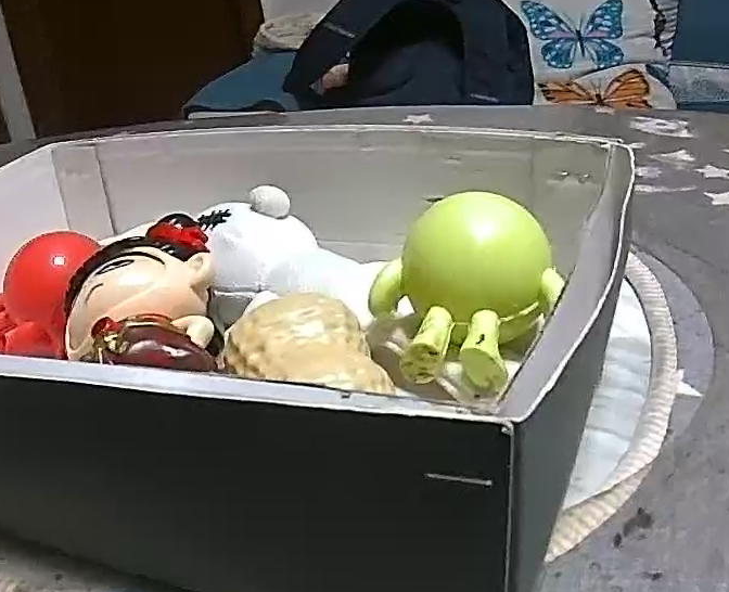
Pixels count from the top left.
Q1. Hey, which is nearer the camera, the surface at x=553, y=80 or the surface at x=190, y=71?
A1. The surface at x=553, y=80

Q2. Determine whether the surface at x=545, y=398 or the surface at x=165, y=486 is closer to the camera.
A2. The surface at x=545, y=398

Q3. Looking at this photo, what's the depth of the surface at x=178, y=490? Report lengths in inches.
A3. 6.9 inches

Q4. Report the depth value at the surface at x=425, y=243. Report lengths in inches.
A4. 9.8 inches

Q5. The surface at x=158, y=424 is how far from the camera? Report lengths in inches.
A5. 6.6 inches

